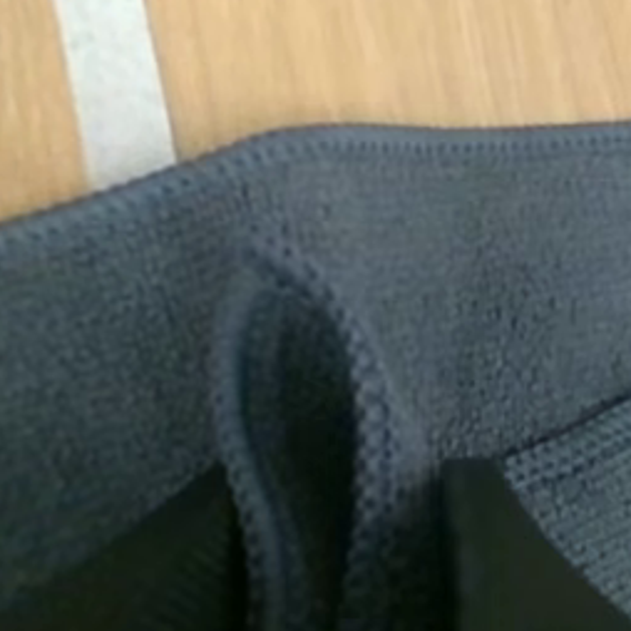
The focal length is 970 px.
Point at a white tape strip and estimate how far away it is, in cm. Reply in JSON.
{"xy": [115, 85], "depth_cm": 13.0}
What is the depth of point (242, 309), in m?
0.125
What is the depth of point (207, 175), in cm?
13.2
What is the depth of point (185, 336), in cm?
12.4
